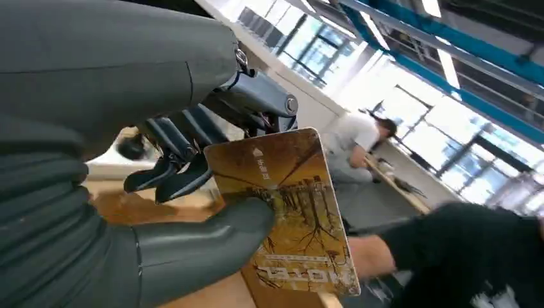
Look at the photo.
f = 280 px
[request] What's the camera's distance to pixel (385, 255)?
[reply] 22.1 in
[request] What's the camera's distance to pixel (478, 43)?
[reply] 123.4 in
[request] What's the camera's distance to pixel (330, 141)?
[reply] 80.2 in
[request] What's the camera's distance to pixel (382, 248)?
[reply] 22.3 in
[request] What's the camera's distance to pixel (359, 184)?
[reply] 83.9 in
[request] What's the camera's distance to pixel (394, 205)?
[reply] 88.3 in
